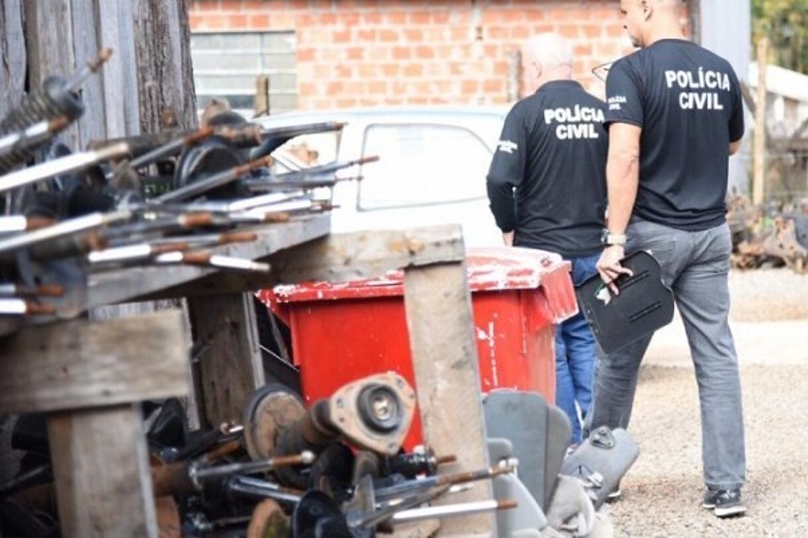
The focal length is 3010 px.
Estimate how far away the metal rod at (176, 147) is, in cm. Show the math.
Opposite edges: (130, 167), (212, 127)
Actual span ≈ 20.7 cm
Apparent span = √((212 - 130)² + (167 - 127)²) = 91 px
Depth = focal length × actual span / apparent span = 3010 × 20.7 / 91 = 684.7 cm
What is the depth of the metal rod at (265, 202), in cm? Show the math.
Opposite edges: (227, 208), (303, 193)
Actual span ≈ 18.3 cm
Apparent span = √((303 - 227)² + (208 - 193)²) = 77 px
Depth = focal length × actual span / apparent span = 3010 × 18.3 / 77 = 715.4 cm
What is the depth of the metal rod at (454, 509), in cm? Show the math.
Opposite edges: (391, 517), (517, 503)
Actual span ≈ 30.3 cm
Apparent span = √((517 - 391)² + (517 - 503)²) = 127 px
Depth = focal length × actual span / apparent span = 3010 × 30.3 / 127 = 718.1 cm
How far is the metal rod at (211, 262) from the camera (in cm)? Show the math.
Opposite edges: (155, 256), (270, 266)
Actual span ≈ 23.3 cm
Apparent span = √((270 - 155)² + (266 - 256)²) = 115 px
Depth = focal length × actual span / apparent span = 3010 × 23.3 / 115 = 609.9 cm
